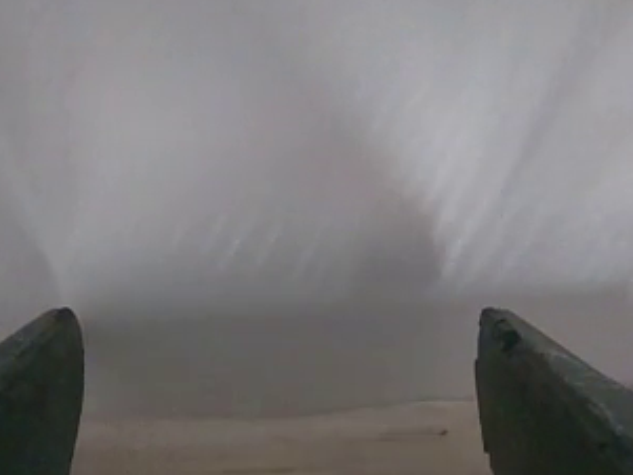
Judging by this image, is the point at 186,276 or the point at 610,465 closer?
the point at 610,465

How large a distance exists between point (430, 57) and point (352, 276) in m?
0.04

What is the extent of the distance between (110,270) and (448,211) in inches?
2.14

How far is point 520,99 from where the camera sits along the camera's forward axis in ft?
0.46

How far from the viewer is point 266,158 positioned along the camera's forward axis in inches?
5.40

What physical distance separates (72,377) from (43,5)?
0.06 metres

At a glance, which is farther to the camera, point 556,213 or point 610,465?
point 556,213

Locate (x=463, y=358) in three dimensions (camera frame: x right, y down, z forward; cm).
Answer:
(2.5, 2.1, 15.8)

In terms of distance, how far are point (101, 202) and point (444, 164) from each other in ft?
0.17

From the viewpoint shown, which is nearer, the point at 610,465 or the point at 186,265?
the point at 610,465

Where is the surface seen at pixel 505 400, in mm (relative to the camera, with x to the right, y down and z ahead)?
(26, 23, 127)

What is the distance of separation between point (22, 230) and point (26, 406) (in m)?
0.03

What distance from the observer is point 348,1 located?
0.13 m

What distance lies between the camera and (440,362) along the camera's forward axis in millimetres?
157

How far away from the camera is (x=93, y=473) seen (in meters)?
0.14

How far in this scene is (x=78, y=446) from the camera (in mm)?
145

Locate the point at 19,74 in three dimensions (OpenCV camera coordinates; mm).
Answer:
(-43, -23, 127)

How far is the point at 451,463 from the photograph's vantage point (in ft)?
0.49

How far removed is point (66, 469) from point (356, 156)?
0.06 meters

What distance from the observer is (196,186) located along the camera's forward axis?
0.14m

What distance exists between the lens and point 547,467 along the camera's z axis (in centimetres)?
10.8
